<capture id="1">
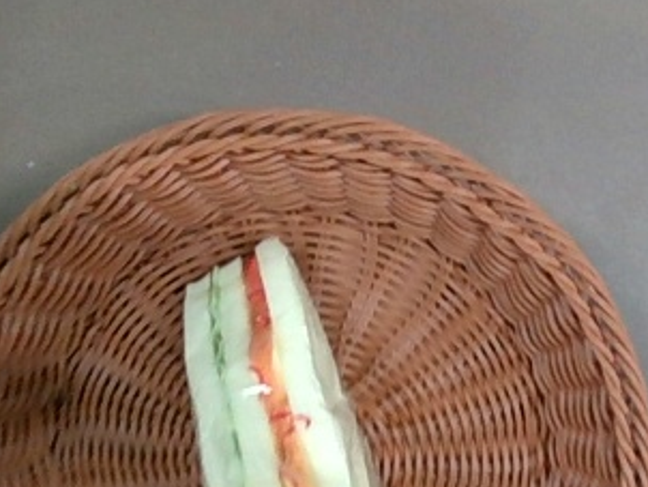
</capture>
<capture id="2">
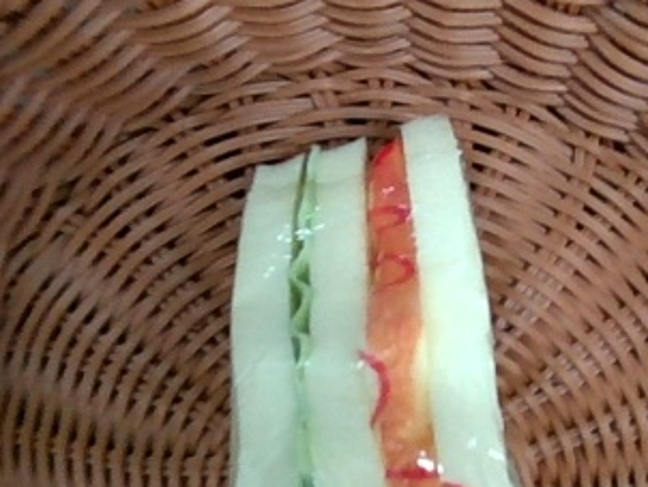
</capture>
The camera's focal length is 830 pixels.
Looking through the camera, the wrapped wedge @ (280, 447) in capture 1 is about 11 inches away.
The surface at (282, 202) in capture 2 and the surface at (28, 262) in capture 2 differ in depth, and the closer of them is the surface at (282, 202) in capture 2.
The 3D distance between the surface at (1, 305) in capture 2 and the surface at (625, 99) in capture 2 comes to 6 inches.
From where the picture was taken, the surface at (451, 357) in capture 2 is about 6 inches away.
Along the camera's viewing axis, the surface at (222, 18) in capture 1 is 15 inches out.
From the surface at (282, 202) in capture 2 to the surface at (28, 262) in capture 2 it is 3 inches.
